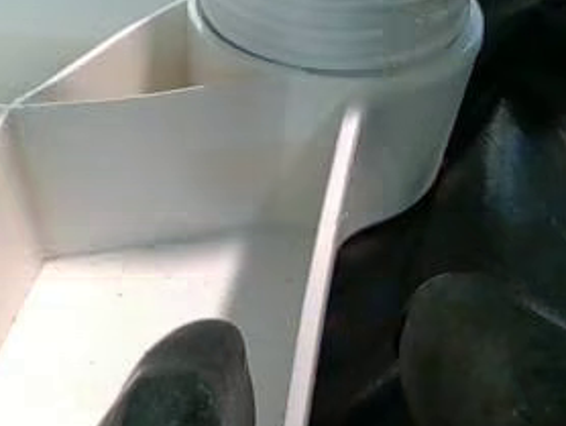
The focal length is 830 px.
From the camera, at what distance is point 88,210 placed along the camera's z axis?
16.9cm

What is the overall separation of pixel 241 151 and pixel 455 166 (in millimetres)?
49

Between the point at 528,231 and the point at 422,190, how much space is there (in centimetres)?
2.4

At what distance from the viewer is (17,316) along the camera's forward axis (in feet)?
0.532

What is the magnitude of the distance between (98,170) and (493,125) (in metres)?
0.088

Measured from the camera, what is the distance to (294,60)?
162 millimetres

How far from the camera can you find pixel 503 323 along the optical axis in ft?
0.284

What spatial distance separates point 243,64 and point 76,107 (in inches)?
1.33

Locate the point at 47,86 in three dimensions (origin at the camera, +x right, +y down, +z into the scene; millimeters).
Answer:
(-47, -25, 165)

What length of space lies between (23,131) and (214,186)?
3.9 cm

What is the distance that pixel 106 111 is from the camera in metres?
0.158

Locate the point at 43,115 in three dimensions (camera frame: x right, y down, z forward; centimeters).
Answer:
(-4.5, -1.8, 15.6)

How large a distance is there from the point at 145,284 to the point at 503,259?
0.236 ft

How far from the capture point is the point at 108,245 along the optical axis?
0.570 feet

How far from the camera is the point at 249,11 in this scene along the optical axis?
16.0 centimetres

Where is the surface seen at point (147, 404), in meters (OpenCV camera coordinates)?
(-0.012, 0.017, 0.073)

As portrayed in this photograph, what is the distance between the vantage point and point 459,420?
0.084 metres

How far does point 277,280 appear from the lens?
168 millimetres
